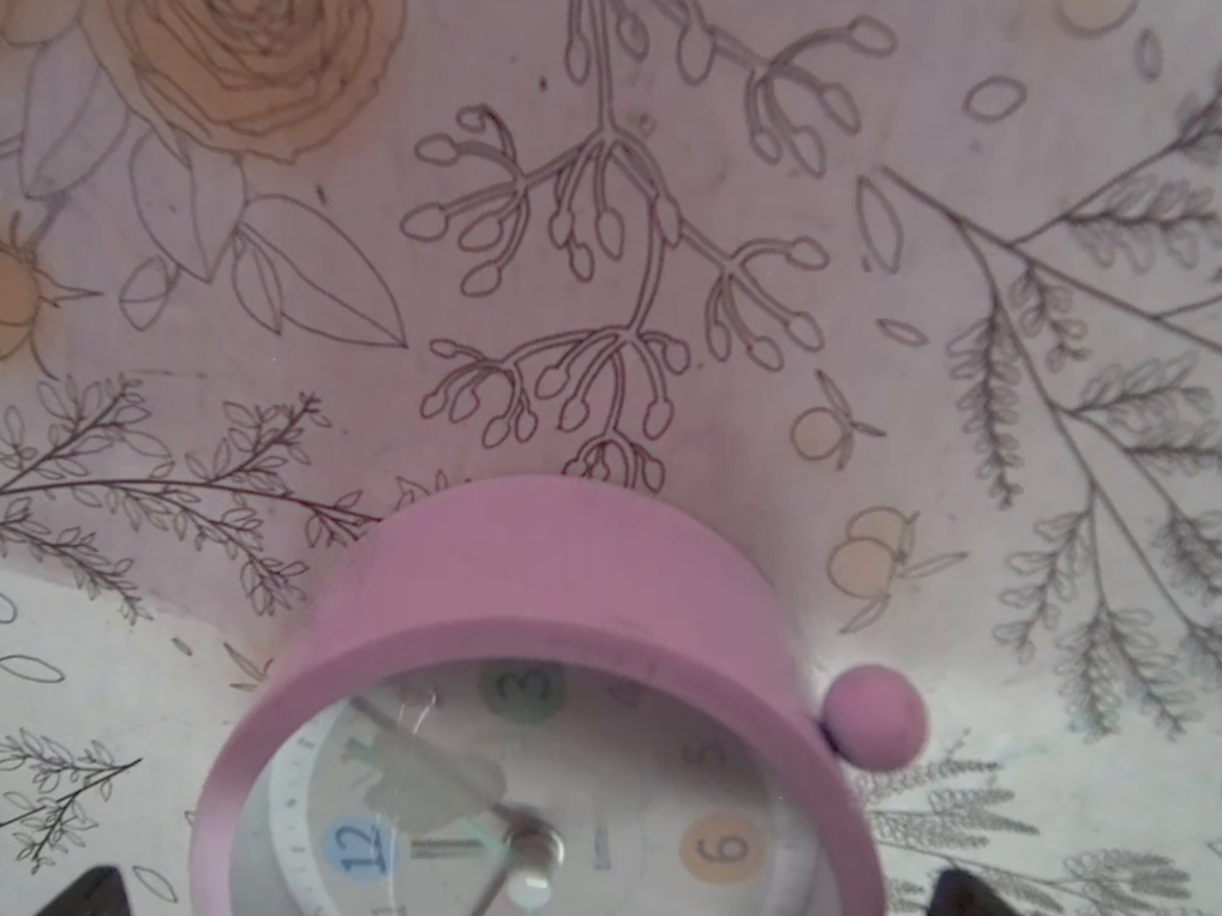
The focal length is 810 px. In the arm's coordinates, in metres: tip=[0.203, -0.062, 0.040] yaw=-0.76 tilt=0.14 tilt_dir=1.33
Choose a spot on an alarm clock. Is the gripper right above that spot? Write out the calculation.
Alarm clock: pixel (534, 874)
Where the gripper would land: (541, 821)
Offset right in the picture: about -0.001 m
Offset up in the picture: about -0.006 m
Picture right, in the arm's axes = (cos(yaw), sin(yaw)) = (cos(-0.76), sin(-0.76)) = (0.725, -0.689)
Picture up, in the arm's axes = (-sin(yaw), cos(yaw)) = (0.689, 0.725)
Move = offset right * picture right + offset up * picture up = -0.001 * (0.725, -0.689) + (-0.006) * (0.689, 0.725) = (-0.005, -0.004) m
New position = tip + move = (0.203, -0.062) + (-0.005, -0.004) = (0.198, -0.066) m
Distance to move = sqrt((-0.005)^2 + (-0.004)^2) = 0.006 m
Lined up (within 0.02 m)? 0.006 < 0.02, so yes
